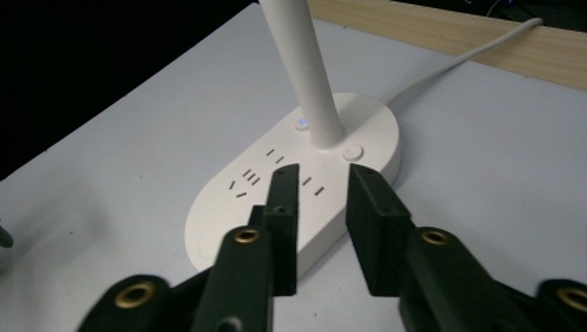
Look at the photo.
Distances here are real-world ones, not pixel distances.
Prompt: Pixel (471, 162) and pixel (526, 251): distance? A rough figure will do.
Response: Somewhere around 7cm.

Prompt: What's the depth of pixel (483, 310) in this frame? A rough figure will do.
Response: Around 5cm.

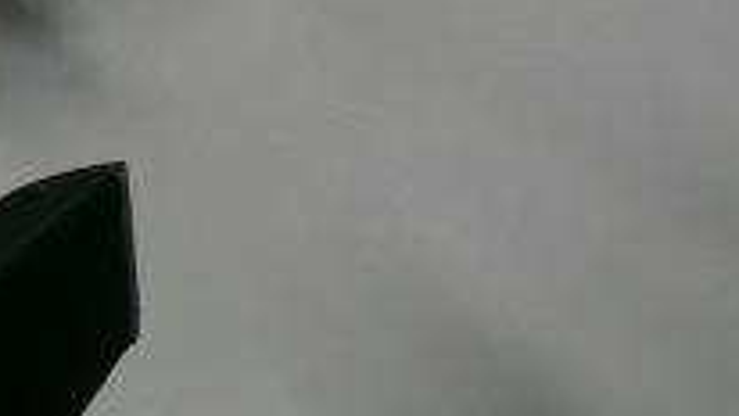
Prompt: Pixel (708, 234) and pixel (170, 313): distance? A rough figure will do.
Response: Somewhere around 15cm.

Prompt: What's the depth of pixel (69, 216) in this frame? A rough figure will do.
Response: Around 8cm.

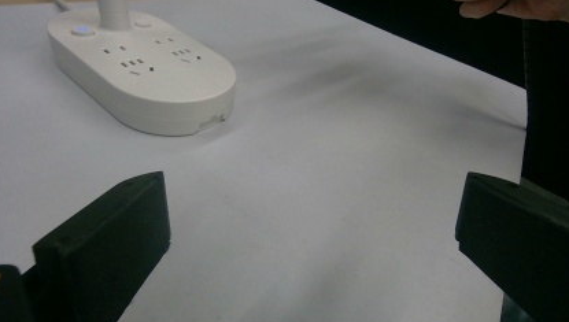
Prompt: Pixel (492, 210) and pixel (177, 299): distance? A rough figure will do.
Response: Somewhere around 13cm.

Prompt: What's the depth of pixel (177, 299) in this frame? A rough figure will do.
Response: Around 14cm.

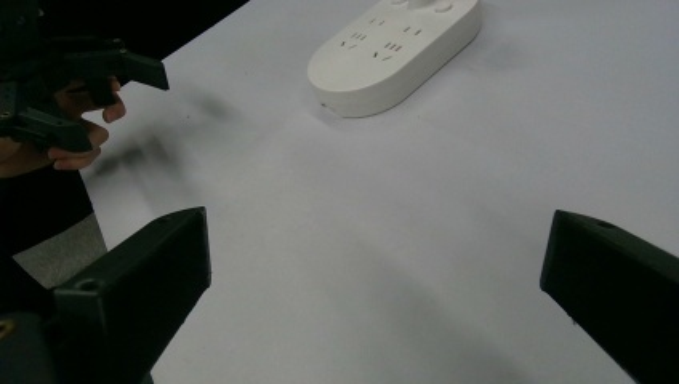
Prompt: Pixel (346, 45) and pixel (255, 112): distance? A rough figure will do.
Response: Somewhere around 11cm.

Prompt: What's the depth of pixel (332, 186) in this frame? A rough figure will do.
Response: Around 26cm.

